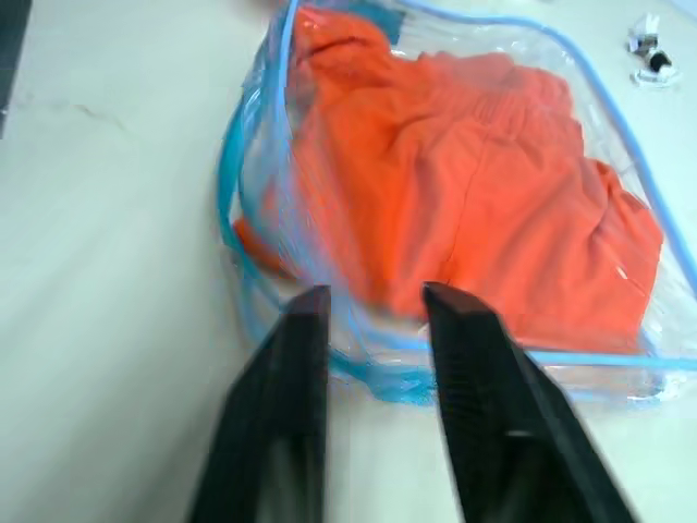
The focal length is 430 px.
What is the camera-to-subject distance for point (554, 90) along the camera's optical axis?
0.822 feet

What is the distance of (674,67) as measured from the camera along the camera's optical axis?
1.510ft

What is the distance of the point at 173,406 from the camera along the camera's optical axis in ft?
0.466

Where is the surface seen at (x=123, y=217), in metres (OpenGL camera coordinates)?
(-0.096, 0.018, -0.188)

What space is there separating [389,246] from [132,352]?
0.326ft

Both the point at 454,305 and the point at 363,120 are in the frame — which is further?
the point at 363,120

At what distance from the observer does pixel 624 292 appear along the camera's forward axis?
0.602 ft

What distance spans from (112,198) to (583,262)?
209 mm

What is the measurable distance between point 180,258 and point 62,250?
0.045m

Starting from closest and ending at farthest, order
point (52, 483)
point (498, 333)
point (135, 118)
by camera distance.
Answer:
point (498, 333) → point (52, 483) → point (135, 118)

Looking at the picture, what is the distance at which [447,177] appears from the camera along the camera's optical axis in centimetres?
18.2

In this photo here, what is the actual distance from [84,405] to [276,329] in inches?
3.74

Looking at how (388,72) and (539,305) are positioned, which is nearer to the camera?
(539,305)

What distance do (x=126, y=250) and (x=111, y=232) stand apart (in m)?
0.012

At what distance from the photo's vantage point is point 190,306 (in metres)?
0.167

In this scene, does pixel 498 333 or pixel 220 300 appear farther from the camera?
pixel 220 300

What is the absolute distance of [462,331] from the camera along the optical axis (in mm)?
75

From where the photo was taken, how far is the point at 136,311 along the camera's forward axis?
6.36 inches

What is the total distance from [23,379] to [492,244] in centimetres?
17.6

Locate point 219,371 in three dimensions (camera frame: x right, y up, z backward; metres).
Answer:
(-0.044, -0.040, -0.153)

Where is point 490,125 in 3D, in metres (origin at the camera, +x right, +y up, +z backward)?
(0.074, 0.067, -0.216)

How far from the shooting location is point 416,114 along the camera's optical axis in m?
0.213

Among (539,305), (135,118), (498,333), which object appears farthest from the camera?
(135,118)
